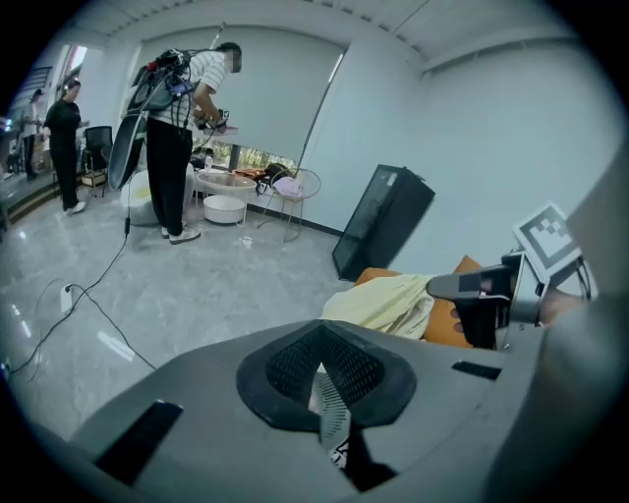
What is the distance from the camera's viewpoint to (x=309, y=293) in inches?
41.36

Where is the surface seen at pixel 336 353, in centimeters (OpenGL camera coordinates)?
(1.3, -6.6, -8.5)

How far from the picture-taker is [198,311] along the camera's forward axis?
618 millimetres

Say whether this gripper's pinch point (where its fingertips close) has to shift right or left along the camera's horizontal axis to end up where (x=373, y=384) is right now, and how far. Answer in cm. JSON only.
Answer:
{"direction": "right", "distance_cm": 2.0}

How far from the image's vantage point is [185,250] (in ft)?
2.919

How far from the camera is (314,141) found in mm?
1475

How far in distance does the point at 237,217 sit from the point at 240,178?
0.560 m

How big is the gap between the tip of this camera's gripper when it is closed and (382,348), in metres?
0.052

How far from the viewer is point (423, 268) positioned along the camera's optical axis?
0.976 m

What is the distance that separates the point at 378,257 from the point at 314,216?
3.405ft

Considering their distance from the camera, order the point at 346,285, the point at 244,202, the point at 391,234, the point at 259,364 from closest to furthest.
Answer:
the point at 259,364 → the point at 391,234 → the point at 346,285 → the point at 244,202

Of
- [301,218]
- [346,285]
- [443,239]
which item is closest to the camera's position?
[443,239]

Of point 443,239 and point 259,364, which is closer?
point 259,364

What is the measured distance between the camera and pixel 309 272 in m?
1.248

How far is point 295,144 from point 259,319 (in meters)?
1.896

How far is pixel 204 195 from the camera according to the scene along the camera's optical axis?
5.060 ft

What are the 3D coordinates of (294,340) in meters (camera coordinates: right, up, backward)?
(-0.013, -0.051, -0.077)

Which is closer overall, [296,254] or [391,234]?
[391,234]

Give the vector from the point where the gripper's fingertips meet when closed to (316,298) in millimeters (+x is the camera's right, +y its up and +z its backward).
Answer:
(-9, -278, -924)

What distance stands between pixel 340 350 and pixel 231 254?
119.6cm

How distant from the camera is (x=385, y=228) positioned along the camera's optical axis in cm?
106.8

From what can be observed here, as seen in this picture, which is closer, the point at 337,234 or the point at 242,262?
the point at 242,262

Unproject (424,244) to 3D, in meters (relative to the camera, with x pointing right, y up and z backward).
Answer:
(0.840, 0.064, -1.014)

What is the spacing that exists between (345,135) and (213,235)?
1739mm

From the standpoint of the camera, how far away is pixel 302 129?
4.850 ft

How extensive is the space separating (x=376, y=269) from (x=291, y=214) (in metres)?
1.548

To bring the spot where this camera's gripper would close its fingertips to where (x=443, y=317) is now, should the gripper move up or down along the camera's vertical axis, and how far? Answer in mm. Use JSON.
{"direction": "down", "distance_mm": 236}
